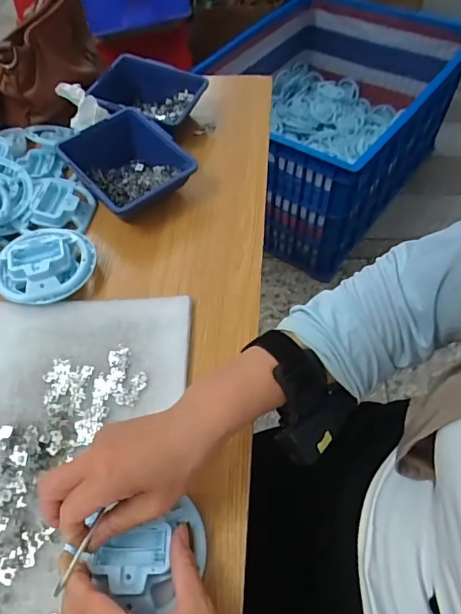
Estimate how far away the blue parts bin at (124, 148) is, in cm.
58.4
